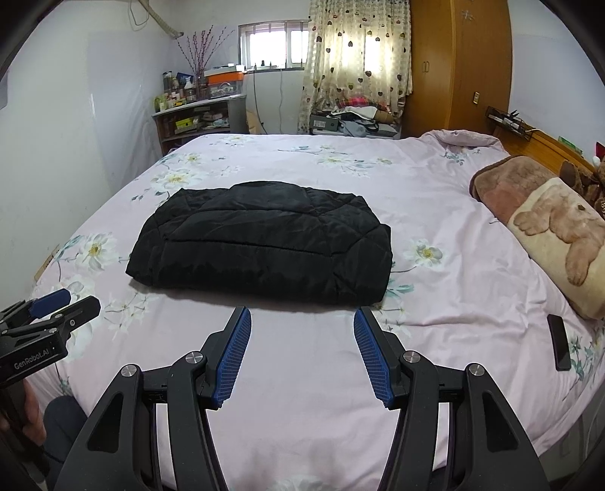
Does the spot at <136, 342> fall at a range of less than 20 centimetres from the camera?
No.
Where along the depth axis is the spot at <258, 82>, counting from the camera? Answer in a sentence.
The camera is separated from the spot at <258, 82> by 158.8 centimetres.
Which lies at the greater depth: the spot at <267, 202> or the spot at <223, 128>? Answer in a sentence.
Depth comparison of the spot at <267, 202> and the spot at <223, 128>: the farther is the spot at <223, 128>.
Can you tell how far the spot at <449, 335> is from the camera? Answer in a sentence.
Looking through the camera, the spot at <449, 335> is about 31.6 centimetres away.
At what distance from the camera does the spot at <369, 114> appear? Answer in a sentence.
From the viewpoint of this photo, the spot at <369, 114> is 146.2 centimetres away.
